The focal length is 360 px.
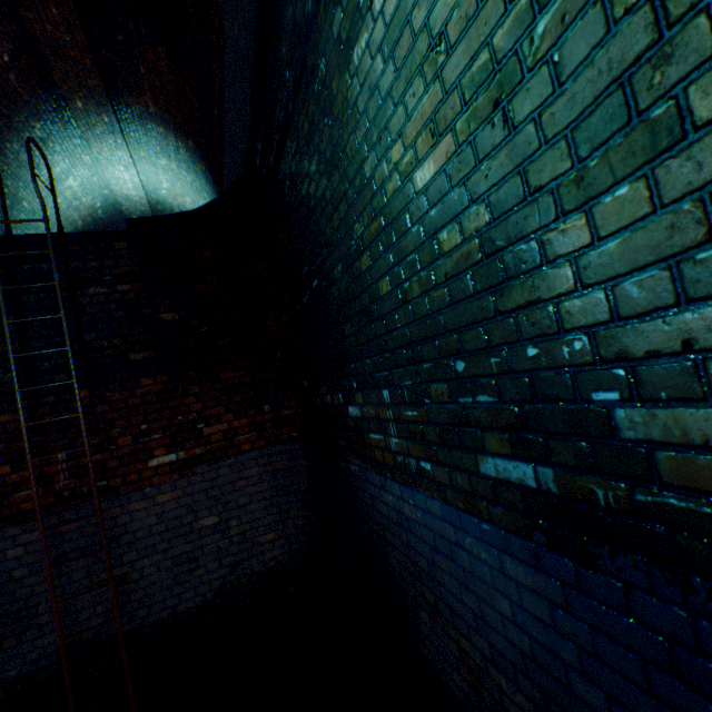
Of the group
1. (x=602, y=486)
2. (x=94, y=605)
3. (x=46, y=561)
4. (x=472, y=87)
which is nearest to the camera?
(x=602, y=486)

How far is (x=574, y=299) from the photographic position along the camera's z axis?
89 centimetres

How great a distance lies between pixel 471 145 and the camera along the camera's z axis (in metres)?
1.11

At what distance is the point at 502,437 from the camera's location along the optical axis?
1.22 meters

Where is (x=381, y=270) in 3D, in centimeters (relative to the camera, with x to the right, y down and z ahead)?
(13, -43, 181)

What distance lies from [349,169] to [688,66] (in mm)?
1535

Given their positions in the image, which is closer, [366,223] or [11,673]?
[366,223]

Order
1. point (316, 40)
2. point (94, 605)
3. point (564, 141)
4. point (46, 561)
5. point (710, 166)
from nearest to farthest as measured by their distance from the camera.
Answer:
point (710, 166) → point (564, 141) → point (316, 40) → point (46, 561) → point (94, 605)

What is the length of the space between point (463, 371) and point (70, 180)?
12.3 m

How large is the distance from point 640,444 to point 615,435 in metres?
0.05

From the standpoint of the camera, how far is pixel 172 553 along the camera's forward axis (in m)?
3.66

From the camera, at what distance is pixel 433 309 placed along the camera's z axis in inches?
57.2

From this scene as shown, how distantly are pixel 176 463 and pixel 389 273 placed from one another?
10.8 feet

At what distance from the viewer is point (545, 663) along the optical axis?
4.04 ft

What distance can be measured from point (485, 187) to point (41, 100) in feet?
33.8

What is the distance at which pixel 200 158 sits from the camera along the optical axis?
331 inches

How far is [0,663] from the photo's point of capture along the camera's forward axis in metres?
3.12

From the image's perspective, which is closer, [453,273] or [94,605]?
[453,273]

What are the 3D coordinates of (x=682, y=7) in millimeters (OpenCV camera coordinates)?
(546, -583, 595)

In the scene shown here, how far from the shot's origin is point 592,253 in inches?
32.8

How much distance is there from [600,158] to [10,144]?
10990mm

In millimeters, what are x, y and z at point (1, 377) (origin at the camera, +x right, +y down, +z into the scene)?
(-3338, 204, 3354)

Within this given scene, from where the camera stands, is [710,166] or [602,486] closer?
[710,166]
